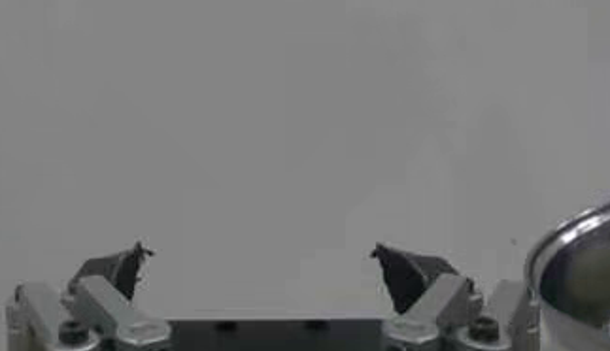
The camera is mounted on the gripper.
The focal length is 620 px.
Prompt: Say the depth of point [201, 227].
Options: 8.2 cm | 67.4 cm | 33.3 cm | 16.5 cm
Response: 67.4 cm

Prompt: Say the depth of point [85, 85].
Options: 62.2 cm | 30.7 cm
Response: 62.2 cm

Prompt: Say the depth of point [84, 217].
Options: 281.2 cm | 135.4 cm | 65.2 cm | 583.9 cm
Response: 65.2 cm

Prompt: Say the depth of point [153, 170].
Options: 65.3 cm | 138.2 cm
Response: 65.3 cm

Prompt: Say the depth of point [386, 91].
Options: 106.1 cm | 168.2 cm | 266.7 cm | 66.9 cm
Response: 66.9 cm

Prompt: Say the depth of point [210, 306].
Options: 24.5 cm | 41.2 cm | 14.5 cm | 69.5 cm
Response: 69.5 cm

